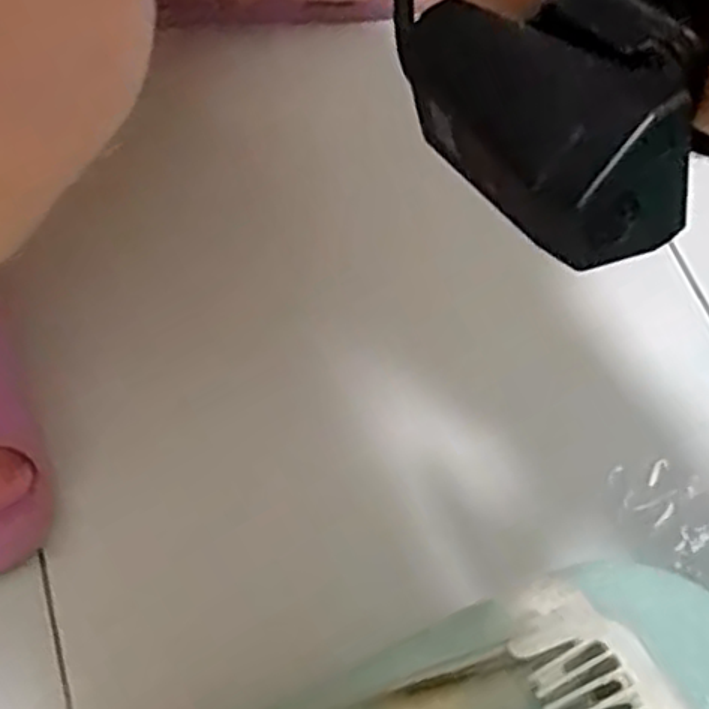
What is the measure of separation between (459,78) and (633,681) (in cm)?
23.6

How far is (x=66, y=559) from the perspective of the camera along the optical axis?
0.471m

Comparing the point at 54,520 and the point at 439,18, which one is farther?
the point at 54,520

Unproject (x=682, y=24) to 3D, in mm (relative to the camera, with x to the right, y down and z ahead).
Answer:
(63, -62, 178)

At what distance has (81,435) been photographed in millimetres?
487

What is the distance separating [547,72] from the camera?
192mm

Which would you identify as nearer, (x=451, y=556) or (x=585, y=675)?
(x=585, y=675)

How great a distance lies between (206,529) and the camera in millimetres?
493

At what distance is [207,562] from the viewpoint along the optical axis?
49.0 cm

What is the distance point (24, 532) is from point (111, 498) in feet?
0.159

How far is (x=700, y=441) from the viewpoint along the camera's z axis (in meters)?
0.476

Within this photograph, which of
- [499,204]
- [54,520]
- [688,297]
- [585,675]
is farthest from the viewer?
[688,297]

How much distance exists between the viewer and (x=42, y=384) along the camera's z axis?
1.587ft

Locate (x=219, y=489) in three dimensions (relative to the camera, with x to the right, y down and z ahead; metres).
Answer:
(-0.077, 0.078, 0.497)

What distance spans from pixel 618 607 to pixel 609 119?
0.219 m

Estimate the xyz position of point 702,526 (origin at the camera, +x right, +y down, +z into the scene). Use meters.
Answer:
(0.180, 0.091, 0.453)

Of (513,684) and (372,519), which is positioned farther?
(372,519)

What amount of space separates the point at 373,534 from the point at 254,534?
6.8 centimetres

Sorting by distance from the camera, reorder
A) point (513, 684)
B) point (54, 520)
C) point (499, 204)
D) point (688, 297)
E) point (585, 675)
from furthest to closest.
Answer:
point (688, 297), point (54, 520), point (513, 684), point (585, 675), point (499, 204)

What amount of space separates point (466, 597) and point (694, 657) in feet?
0.508

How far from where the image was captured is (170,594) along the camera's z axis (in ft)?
1.581

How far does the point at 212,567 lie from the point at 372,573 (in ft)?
0.296

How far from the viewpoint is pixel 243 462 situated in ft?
1.639
